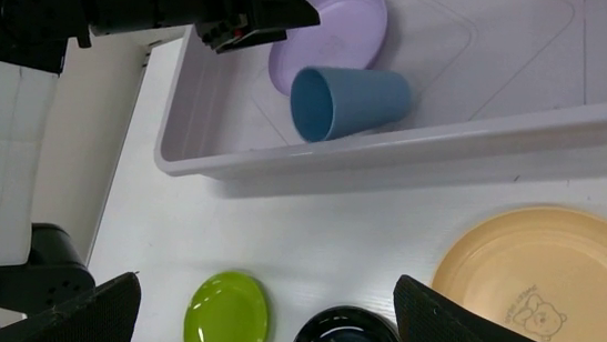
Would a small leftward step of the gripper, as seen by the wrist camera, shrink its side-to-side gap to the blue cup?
no
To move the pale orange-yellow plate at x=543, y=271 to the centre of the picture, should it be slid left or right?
left
